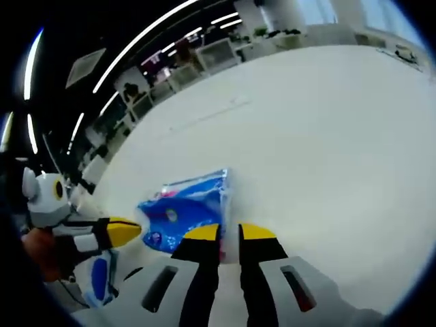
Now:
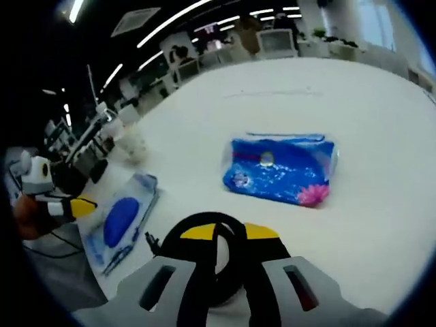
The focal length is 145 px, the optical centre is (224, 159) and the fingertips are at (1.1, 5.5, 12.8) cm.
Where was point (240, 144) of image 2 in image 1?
[145, 207]
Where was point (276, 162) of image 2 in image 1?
[179, 217]
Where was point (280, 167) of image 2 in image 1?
[183, 221]
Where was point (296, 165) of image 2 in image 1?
[196, 217]
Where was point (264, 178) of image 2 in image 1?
[173, 234]
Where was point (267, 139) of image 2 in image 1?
[165, 197]
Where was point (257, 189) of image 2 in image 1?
[169, 245]
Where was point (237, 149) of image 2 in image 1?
[146, 211]
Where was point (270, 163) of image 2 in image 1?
[175, 218]
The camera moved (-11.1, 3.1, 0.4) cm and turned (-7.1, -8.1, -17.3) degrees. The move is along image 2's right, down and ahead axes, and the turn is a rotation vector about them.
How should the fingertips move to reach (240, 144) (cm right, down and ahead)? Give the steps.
Same point in image 1: (145, 207)
Lens distortion: too large to triangulate
Depth ≈ 18.0 cm
Right of the camera = (x - centre x) * depth / focal length = (240 - 224) * 18.0 / 145 = 2.0 cm
Down from the camera = (y - centre y) * depth / focal length = (144 - 159) * 18.0 / 145 = -1.9 cm
From the fingertips = (right, down, depth) - fingertips = (2.0, -1.9, 18.0) - (1.1, 5.5, 12.8) = (0.9, -7.4, 5.2) cm
Would the fingertips close on that exact spot? no
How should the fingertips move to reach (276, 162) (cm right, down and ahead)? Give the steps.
Same point in image 1: (179, 217)
Lens distortion: too large to triangulate
Depth ≈ 17.2 cm
Right of the camera ≈ 6.4 cm
Down from the camera ≈ 0.3 cm
From the fingertips = (right, down, depth) - fingertips = (6.4, 0.3, 17.2) - (1.1, 5.5, 12.8) = (5.3, -5.2, 4.4) cm
Would the fingertips close on that exact spot? no
